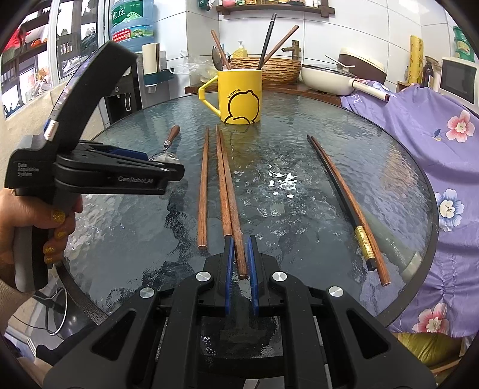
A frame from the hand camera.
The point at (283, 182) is 0 millimeters above the table.
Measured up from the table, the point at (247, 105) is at 38 millimeters.
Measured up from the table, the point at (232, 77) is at 92 millimeters.
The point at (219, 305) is 42 millimeters above the table.
